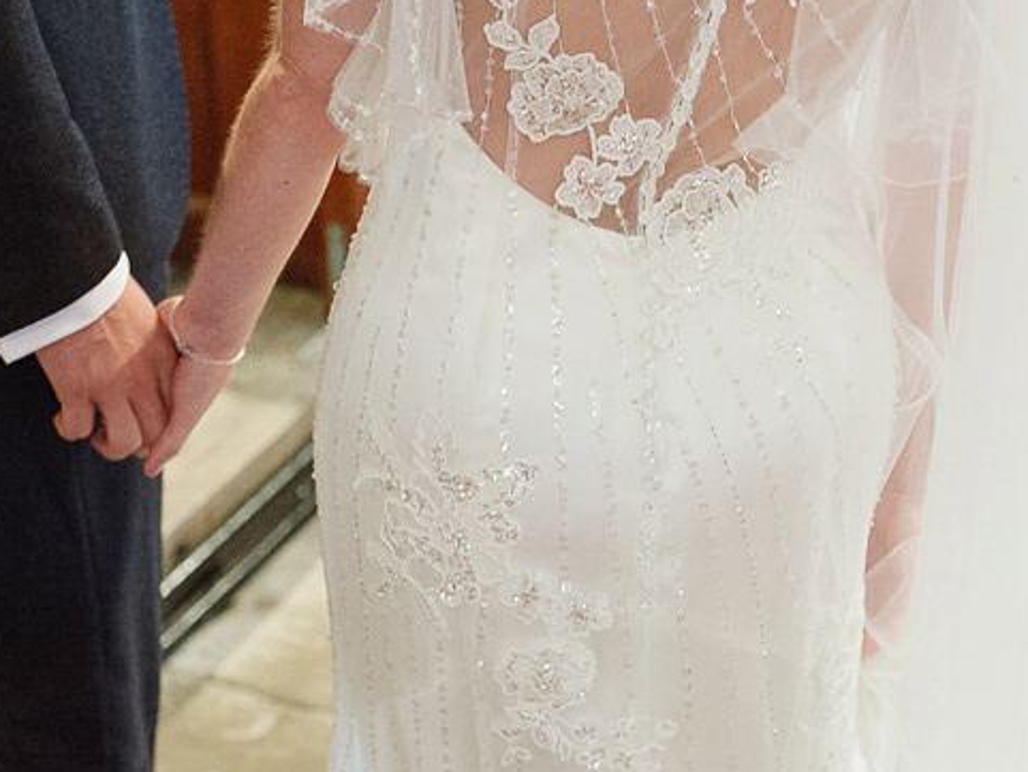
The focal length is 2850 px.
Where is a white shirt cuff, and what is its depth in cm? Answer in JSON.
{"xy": [67, 317], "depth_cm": 194.1}
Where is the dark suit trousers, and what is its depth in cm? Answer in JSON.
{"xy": [11, 691], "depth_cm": 213.0}
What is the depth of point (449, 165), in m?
1.802
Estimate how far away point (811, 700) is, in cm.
194.4
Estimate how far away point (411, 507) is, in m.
1.874
